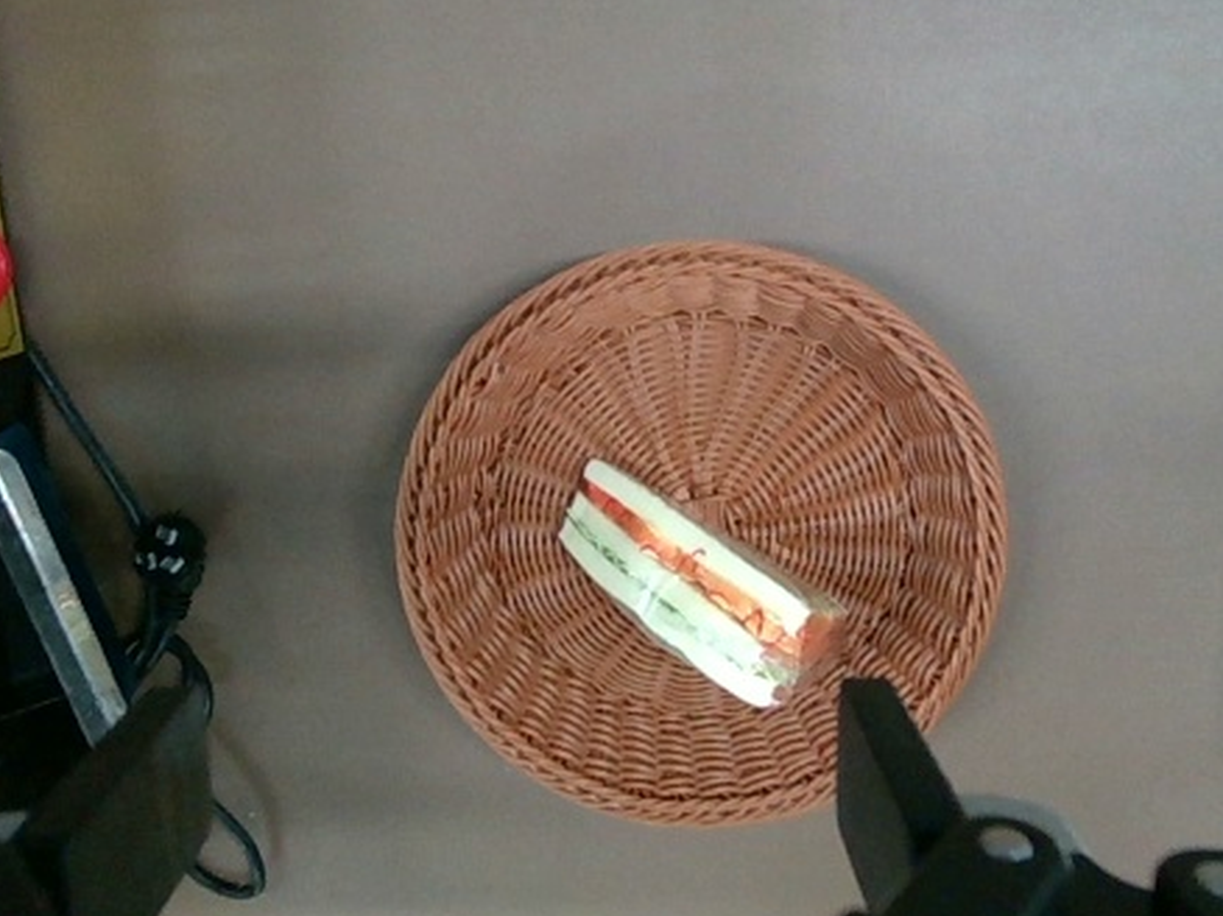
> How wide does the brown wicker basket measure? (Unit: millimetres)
289
